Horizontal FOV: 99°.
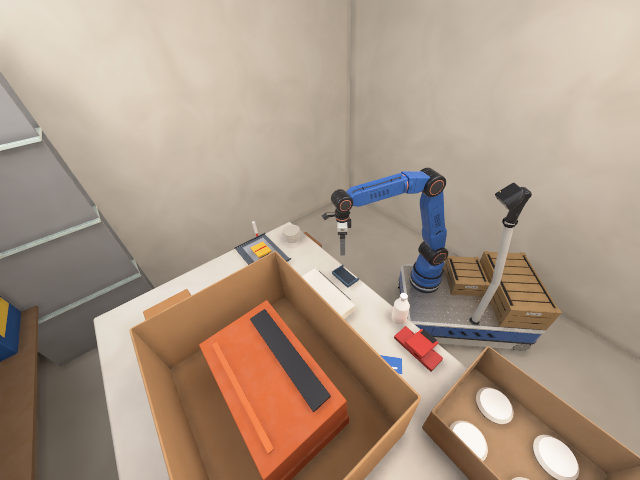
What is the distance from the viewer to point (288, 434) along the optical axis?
80.3 cm

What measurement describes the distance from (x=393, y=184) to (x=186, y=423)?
1.289 m

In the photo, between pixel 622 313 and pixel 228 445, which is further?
pixel 622 313

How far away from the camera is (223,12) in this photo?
1803 millimetres

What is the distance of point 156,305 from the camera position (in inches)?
53.85

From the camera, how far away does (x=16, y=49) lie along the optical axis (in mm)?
1367

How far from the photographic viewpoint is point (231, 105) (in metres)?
2.118

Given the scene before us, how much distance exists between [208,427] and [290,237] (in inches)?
41.36

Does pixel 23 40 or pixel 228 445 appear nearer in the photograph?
pixel 228 445

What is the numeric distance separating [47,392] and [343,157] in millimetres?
3158

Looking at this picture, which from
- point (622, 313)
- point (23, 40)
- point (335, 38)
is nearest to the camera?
point (23, 40)

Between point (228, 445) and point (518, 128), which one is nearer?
point (228, 445)

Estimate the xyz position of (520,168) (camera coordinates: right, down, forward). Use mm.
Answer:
(1349, -481, 1855)

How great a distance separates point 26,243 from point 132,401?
115.0cm

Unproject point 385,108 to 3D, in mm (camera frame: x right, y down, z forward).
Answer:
(594, -1193, 2502)

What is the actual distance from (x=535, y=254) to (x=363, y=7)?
235.0 centimetres

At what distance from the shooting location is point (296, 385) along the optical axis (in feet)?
2.917

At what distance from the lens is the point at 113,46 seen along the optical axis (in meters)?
1.570

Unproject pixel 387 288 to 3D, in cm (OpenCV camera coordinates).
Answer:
(57.6, 41.4, 235.3)

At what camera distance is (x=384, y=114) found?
2.540 meters

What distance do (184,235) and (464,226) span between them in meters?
2.441

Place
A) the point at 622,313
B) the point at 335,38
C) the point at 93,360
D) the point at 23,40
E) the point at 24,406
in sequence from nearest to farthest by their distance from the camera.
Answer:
the point at 24,406 < the point at 23,40 < the point at 622,313 < the point at 93,360 < the point at 335,38

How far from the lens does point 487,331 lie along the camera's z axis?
1.752 m
